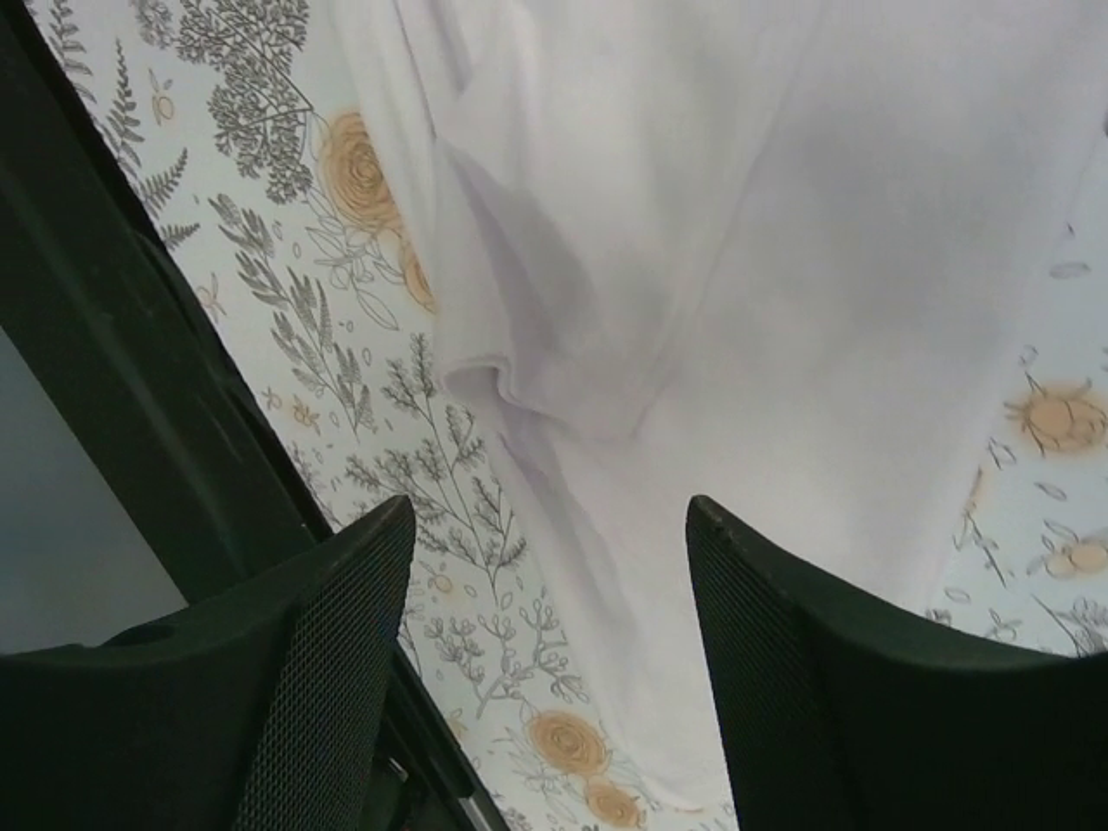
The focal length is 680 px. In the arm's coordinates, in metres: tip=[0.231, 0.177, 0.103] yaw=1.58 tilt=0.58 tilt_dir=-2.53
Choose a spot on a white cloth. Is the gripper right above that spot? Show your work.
White cloth: at (733, 238)
Going straight down, the gripper lands at: (647, 378)
Offset right in the image ≈ 0.023 m
Offset up in the image ≈ 0.047 m
Image right, in the arm's axes = (cos(yaw), sin(yaw)) = (cos(1.58), sin(1.58)) = (-0.009, 1.000)
Image up, in the arm's axes = (-sin(yaw), cos(yaw)) = (-1.000, -0.009)
Move = offset right × image right + offset up × image up = 0.023 × (-0.009, 1.000) + 0.047 × (-1.000, -0.009) = (-0.047, 0.023) m
Goal = tip + move = (0.231, 0.177) + (-0.047, 0.023) = (0.184, 0.200) m
Distance to move = √((-0.047)² + 0.023²) = 0.052 m
Lined up (within 0.02 m)? 0.052 ≥ 0.02, so no
